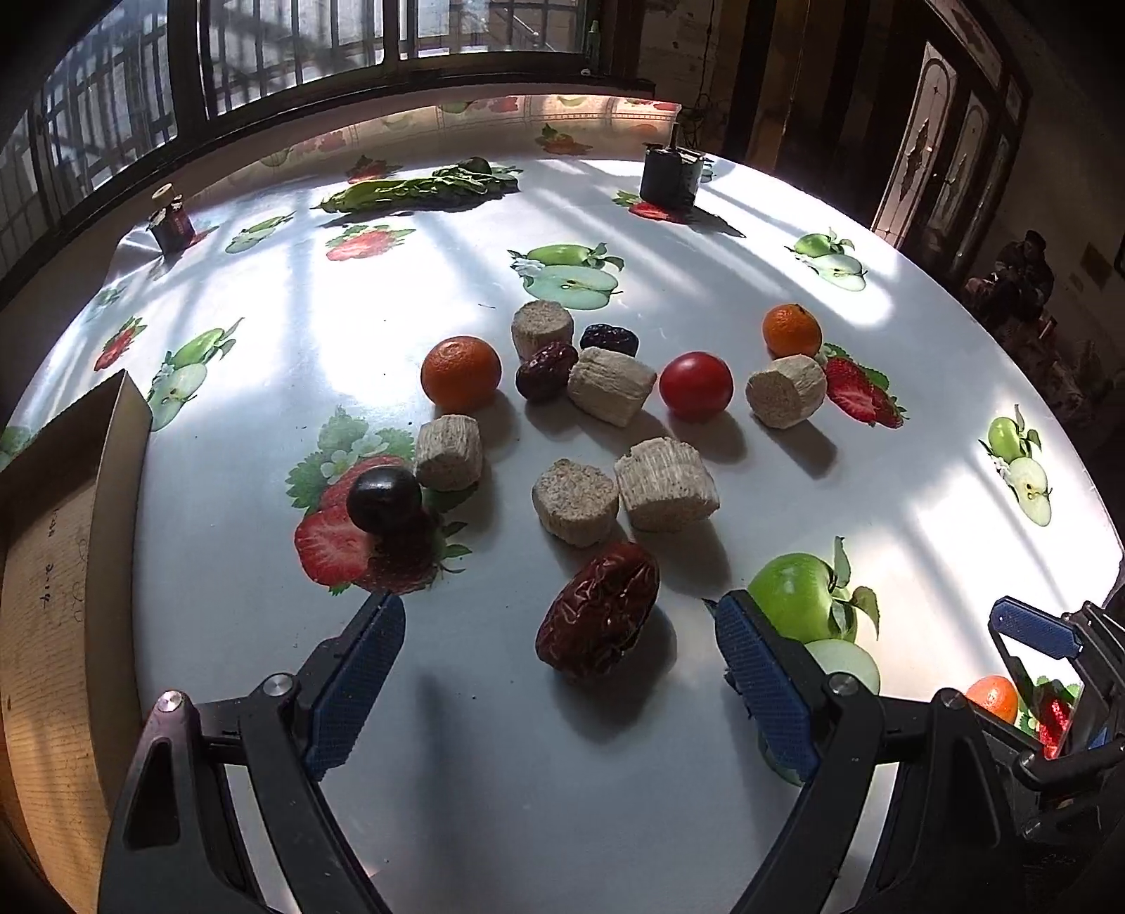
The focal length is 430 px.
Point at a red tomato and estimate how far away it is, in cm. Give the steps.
Location: (696, 384)
Opposite edges: (679, 355), (715, 416)
Apparent span = √((715 - 679)² + (416 - 355)²) = 71 px
Physical span ≈ 2.9 cm
Distance from the camera = focal length × physical span / apparent span = 430 × 2.9 / 71 = 17.6 cm
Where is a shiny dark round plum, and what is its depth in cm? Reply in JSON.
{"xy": [383, 498], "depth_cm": 12.9}
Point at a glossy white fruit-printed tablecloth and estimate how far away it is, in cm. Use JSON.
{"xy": [492, 773], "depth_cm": 9.9}
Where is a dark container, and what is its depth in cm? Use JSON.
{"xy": [669, 176], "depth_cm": 31.8}
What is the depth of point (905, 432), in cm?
18.8
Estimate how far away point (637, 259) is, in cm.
26.6
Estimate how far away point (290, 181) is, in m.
0.394
